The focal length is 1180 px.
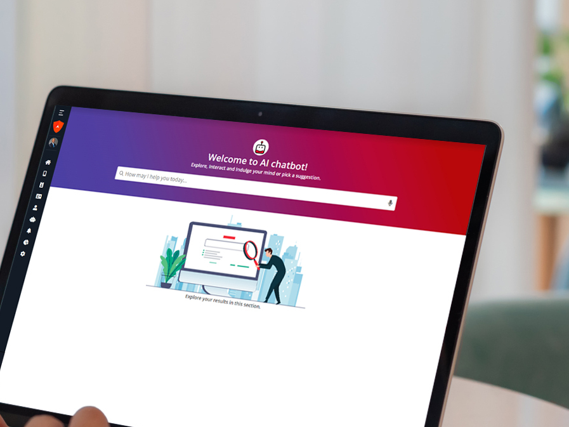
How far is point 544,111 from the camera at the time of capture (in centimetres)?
300

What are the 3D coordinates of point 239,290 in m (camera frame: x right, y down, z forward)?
(-0.03, 0.05, 0.84)

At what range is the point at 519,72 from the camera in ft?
7.58

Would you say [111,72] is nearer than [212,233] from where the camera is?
No

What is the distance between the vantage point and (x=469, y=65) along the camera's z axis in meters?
2.25

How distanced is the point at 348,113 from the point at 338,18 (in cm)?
127

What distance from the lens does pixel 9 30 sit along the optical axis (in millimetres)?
1754

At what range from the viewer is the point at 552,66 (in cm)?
407

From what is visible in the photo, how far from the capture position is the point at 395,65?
7.07 ft

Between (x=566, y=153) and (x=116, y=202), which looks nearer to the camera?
(x=116, y=202)

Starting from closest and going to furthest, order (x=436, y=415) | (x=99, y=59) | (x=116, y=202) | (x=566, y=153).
(x=436, y=415) < (x=116, y=202) < (x=99, y=59) < (x=566, y=153)

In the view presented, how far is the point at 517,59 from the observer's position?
90.9 inches

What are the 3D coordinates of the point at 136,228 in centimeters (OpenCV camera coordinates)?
(-11, 1, 88)

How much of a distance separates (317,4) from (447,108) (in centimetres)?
35

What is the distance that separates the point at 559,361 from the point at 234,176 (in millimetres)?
657

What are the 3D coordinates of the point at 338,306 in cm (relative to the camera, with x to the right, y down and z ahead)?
(4, 6, 80)

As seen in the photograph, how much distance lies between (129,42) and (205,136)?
0.95 meters

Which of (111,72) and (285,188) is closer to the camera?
(285,188)

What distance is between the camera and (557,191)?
8.52 ft

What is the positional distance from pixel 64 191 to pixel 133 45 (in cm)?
93

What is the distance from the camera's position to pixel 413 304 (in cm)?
78

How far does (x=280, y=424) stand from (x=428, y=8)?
5.03ft

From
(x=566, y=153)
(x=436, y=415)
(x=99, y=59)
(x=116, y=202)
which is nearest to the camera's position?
(x=436, y=415)
